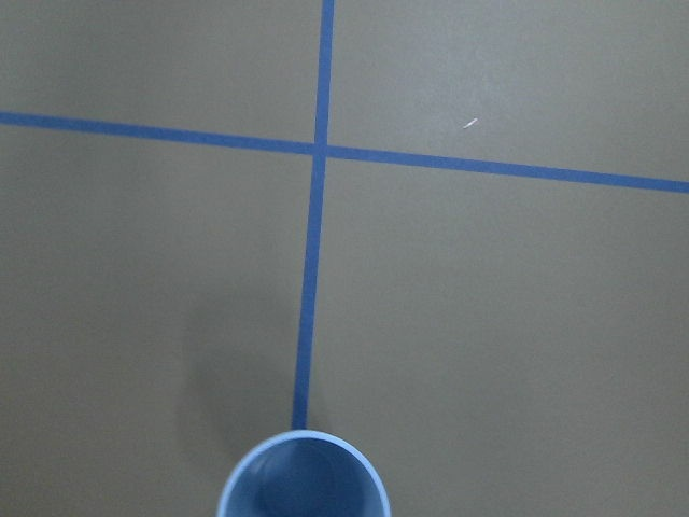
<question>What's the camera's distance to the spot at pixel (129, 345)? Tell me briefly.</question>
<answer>34.0 centimetres from the camera.</answer>
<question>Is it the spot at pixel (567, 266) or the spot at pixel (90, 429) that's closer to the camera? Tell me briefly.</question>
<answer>That would be the spot at pixel (90, 429).</answer>
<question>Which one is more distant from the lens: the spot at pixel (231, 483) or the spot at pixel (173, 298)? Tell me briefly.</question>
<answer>Farther: the spot at pixel (173, 298)</answer>
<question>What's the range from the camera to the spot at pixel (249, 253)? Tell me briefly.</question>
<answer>Roughly 36.3 centimetres from the viewpoint.</answer>
